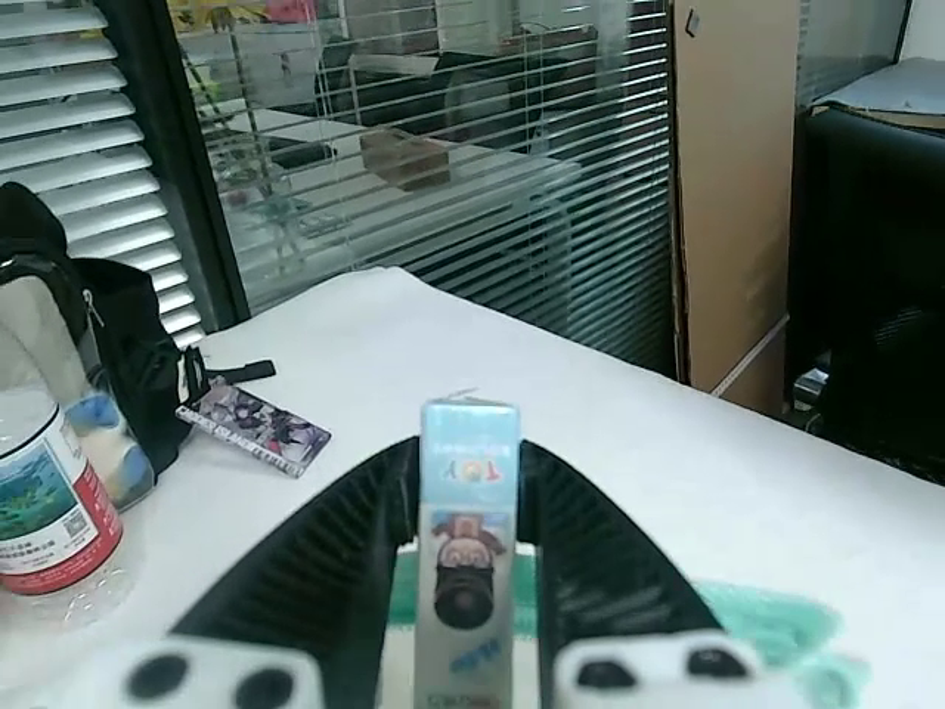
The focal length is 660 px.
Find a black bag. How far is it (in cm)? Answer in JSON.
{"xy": [111, 356], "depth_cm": 41.0}
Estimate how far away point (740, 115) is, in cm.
106.4
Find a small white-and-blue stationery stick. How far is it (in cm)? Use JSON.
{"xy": [468, 551], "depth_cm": 12.8}
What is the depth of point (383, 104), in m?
0.742
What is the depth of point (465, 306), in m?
0.583
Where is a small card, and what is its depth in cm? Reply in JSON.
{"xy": [254, 426], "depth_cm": 45.3}
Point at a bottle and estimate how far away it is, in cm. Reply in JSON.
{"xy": [43, 495], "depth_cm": 32.2}
